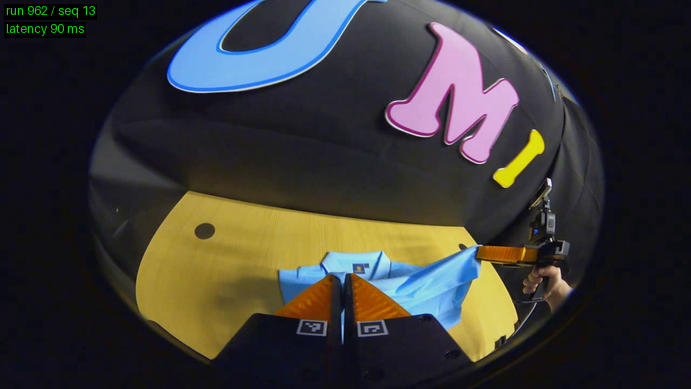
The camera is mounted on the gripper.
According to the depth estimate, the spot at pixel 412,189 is 16 in from the camera.
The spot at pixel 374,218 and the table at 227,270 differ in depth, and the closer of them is the table at 227,270.
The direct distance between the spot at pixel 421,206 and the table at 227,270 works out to 21 in.
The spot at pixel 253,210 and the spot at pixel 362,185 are 12 in apart.
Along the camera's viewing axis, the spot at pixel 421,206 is 19 in out.
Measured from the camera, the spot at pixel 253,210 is 17 in away.
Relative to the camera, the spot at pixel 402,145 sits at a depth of 12 in.
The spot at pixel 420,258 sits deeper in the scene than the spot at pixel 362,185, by 3 in.
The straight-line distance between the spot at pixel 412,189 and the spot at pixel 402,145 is 6 in.
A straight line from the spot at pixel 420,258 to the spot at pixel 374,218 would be 8 in long.
